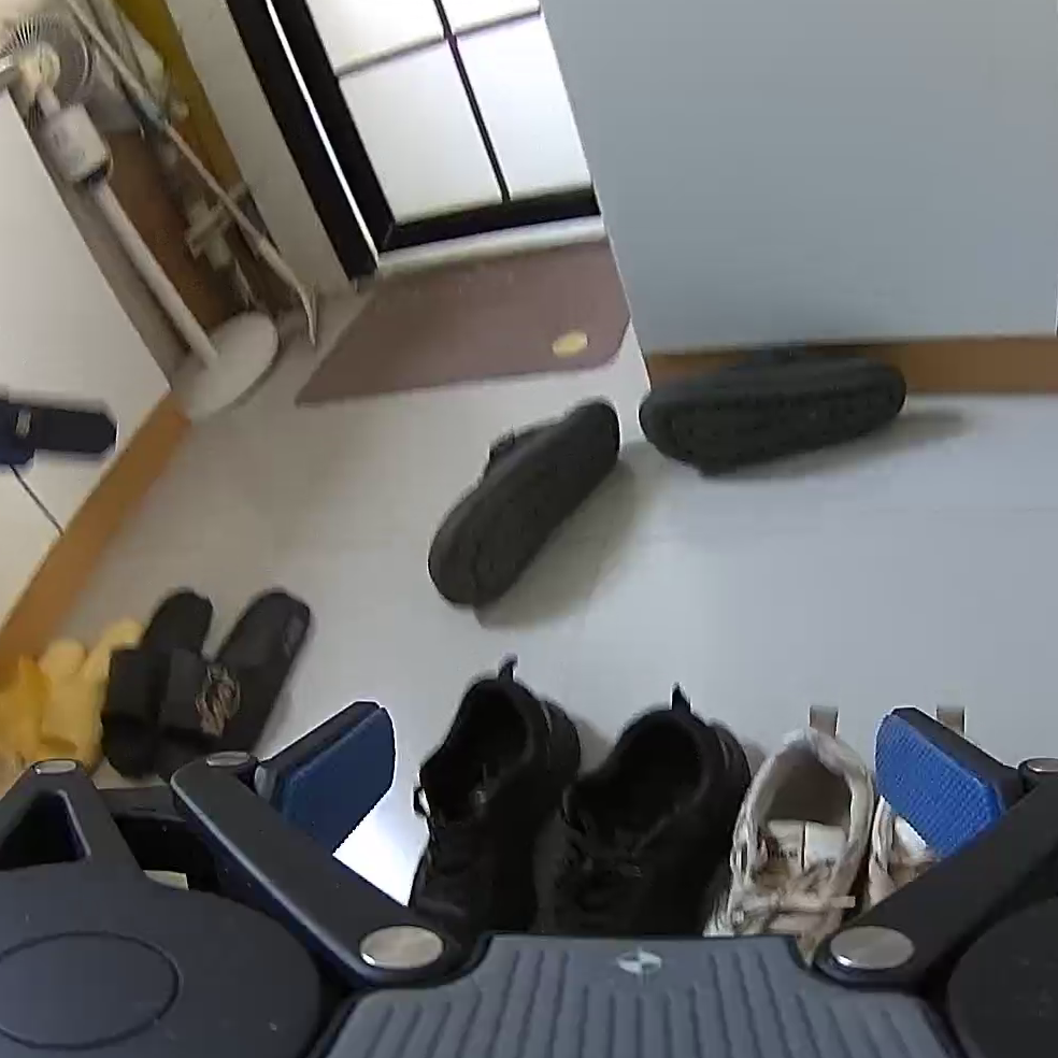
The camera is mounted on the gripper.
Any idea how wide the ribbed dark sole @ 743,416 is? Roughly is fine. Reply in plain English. Somewhere near 11 centimeters.
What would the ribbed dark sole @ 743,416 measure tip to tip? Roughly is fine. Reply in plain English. Around 29 centimeters long.
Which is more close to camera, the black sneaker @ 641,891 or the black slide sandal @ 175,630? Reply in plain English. The black sneaker.
